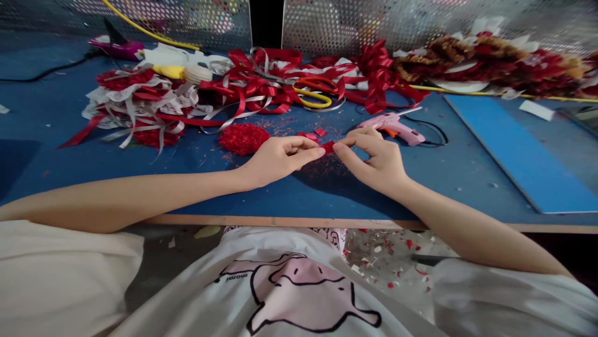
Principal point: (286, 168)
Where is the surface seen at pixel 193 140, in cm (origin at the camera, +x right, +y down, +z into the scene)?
(-17.1, -6.9, 27.2)

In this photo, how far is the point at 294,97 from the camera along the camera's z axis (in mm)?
321

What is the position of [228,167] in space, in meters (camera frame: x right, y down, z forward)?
(-0.100, -0.003, 0.253)

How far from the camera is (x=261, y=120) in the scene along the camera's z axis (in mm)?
308

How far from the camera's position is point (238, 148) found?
25.6 centimetres

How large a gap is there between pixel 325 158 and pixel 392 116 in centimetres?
20.1

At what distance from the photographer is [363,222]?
231 mm

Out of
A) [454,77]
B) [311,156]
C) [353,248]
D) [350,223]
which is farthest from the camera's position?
[353,248]

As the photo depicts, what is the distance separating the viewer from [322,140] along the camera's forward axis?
0.960 ft

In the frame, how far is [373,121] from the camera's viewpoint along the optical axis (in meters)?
0.299

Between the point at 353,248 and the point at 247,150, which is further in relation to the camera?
the point at 353,248

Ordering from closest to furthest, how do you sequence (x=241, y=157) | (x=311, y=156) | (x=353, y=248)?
(x=311, y=156) < (x=241, y=157) < (x=353, y=248)

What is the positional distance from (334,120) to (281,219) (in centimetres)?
28.7

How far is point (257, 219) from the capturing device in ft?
0.721

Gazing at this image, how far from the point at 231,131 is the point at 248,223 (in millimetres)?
205

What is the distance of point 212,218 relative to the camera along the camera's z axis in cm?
21.7

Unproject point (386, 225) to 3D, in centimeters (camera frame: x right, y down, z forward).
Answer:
(15.7, 11.9, 23.3)

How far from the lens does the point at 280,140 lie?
0.646 feet

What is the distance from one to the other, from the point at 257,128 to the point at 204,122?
0.102 m

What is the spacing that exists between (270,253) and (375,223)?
216 mm

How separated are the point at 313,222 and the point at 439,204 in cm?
17.1

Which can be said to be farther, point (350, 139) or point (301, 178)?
point (301, 178)

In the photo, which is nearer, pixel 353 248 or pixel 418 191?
pixel 418 191
